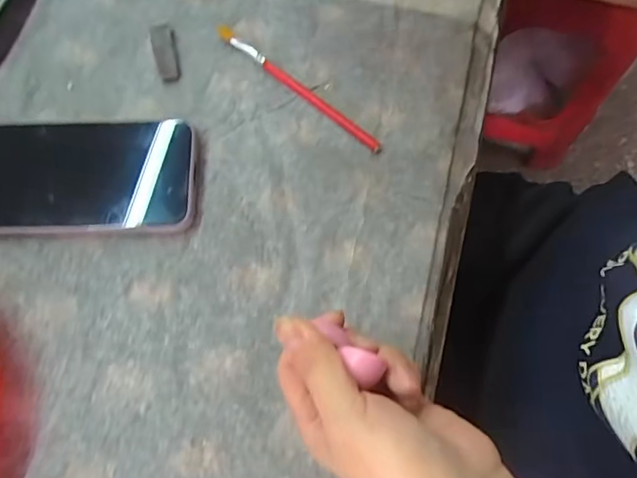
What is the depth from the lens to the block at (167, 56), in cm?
32.9
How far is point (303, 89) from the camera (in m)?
0.316
